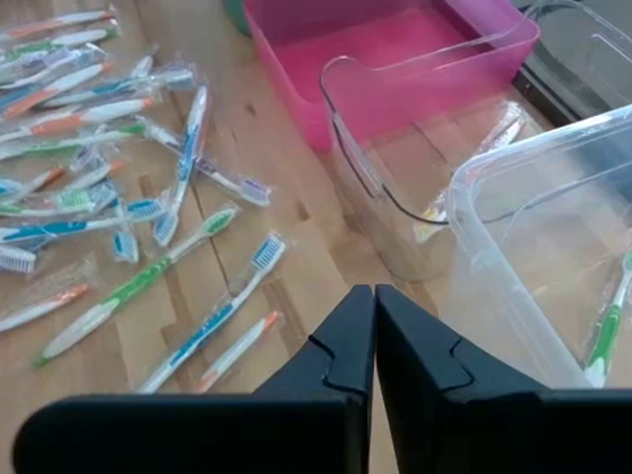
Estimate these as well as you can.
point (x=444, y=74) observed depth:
15in
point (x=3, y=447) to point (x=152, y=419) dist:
14in
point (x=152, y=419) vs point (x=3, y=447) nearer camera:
point (x=152, y=419)
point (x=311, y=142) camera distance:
16in
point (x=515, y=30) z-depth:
17in
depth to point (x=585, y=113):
16in
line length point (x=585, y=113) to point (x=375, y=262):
10in
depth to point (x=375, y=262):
14in
